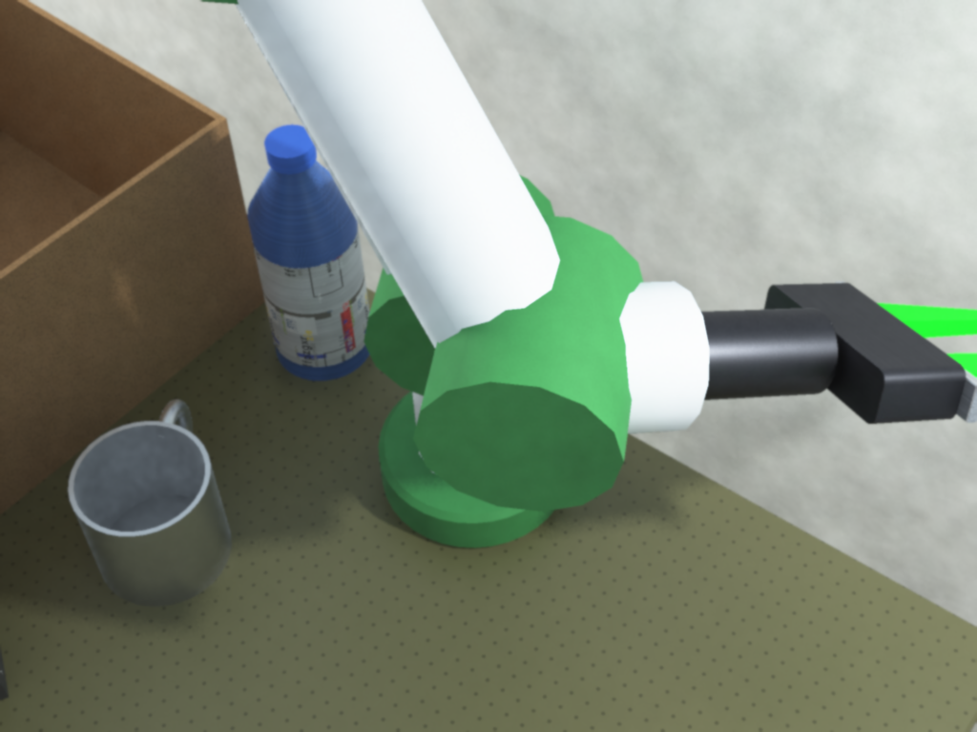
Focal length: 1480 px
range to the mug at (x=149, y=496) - 942 millimetres
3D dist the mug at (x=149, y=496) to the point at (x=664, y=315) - 422 millimetres
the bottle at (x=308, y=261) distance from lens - 919 millimetres
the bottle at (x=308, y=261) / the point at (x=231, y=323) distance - 141 millimetres
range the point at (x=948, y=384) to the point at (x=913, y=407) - 20 millimetres
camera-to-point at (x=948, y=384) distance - 684 millimetres
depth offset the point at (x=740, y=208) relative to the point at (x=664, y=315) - 410 millimetres
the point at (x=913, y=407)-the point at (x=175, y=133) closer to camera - the point at (x=913, y=407)
